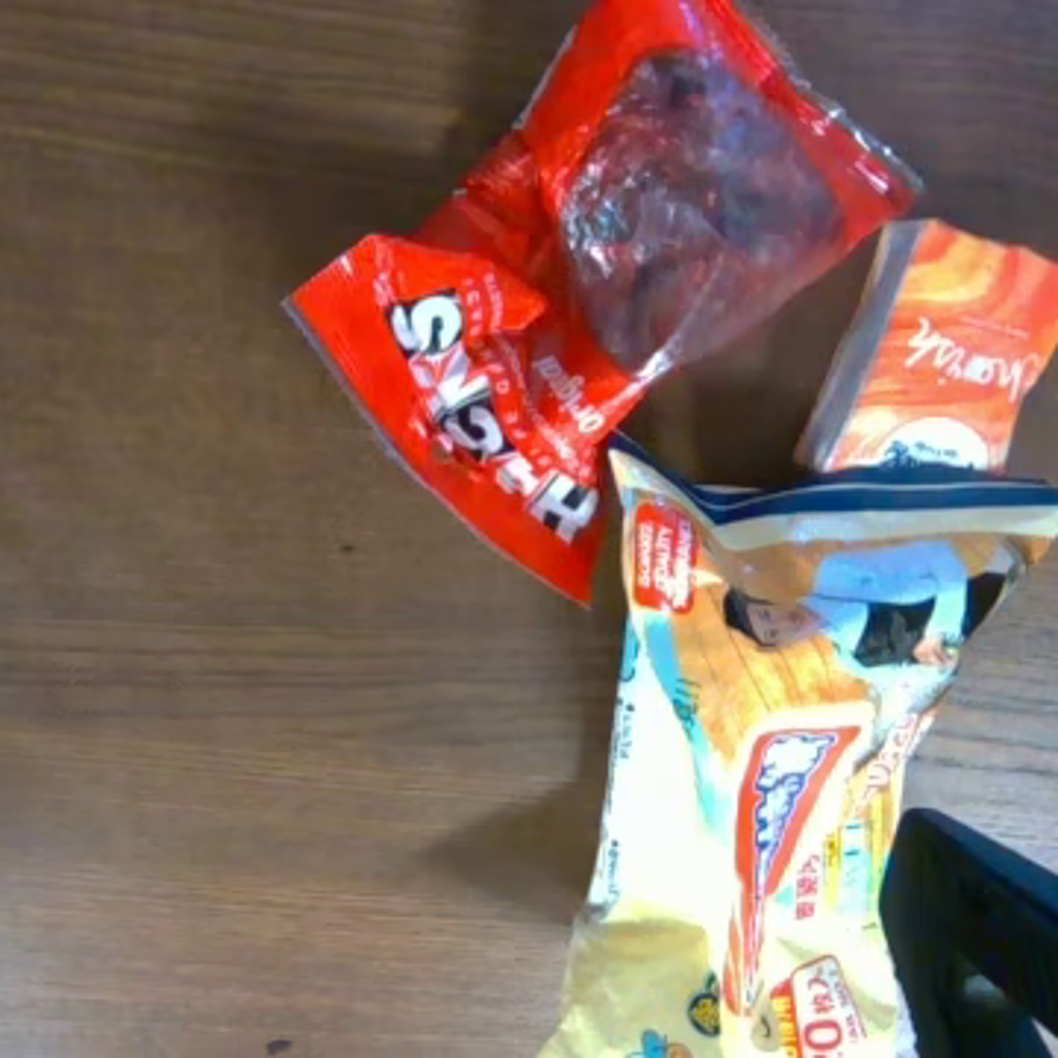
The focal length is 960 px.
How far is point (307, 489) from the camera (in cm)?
29.2
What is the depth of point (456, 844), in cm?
31.5
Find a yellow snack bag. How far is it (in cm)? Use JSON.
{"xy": [815, 589], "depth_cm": 24.7}
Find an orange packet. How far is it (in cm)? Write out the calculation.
Position in the image: (971, 304)
Opposite edges: (906, 464), (992, 242)
Size in the image = √((992 − 906)² + (464 − 242)²) = 238 px
Real size ≈ 6.2 cm
Distance from the camera = focal length × real size ÷ size in the image = 960 × 6.2 ÷ 238 = 25.0 cm
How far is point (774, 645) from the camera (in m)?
0.24
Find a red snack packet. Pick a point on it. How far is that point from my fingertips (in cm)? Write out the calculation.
Where the fingertips would meet: pixel (414, 869), depth ≈ 9.5 cm
Red snack packet: pixel (686, 186), depth ≈ 24.2 cm
Forward = object depth − fingertip depth = 24.2 − 9.5 = 14.7 cm
Right of the fingertips ≈ 6.8 cm
Down from the fingertips ≈ -12.1 cm
Straight-line distance = √(forward² + right² + down²) = √(14.7² + 6.8² + (-12.1)²) = 20.2 cm
